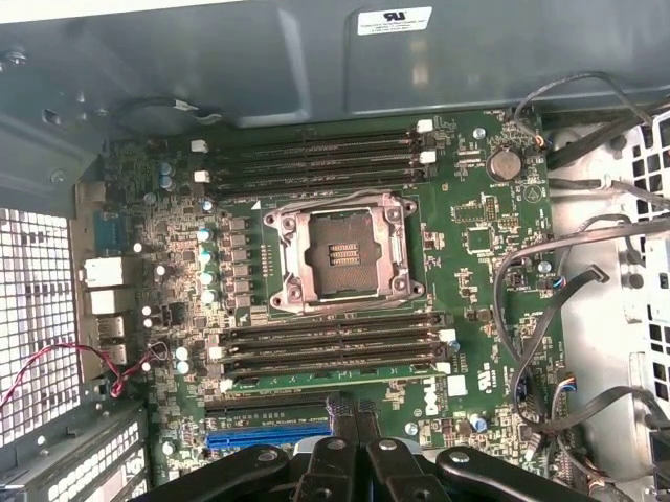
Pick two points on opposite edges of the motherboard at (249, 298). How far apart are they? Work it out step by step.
Physical span ≈ 25.9 cm
Edge pixels: (91, 304), (491, 291)
Span in pixels = √((491 - 91)² + (304 - 291)²) = 400 px
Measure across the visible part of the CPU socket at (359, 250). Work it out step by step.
Physical span ≈ 8.3 cm
Edge pixels: (281, 258), (405, 247)
Span in pixels = √((405 - 281)² + (258 - 247)²) = 124 px
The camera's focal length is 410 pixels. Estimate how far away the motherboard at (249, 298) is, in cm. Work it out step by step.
Distance from the camera = focal length · physical span / span in pixels = 410 · 25.9 / 400 = 26.5 cm
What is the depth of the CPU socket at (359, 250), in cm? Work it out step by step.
Distance from the camera = focal length · physical span / span in pixels = 410 · 8.3 / 124 = 27.4 cm
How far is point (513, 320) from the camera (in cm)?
27.9
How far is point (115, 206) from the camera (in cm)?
28.2
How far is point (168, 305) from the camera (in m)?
0.27
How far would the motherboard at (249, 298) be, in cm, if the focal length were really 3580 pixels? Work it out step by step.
Distance from the camera = focal length · physical span / span in pixels = 3580 · 25.9 / 400 = 231.8 cm
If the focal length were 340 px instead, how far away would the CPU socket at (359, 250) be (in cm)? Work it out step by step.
Distance from the camera = focal length · physical span / span in pixels = 340 · 8.3 / 124 = 22.8 cm
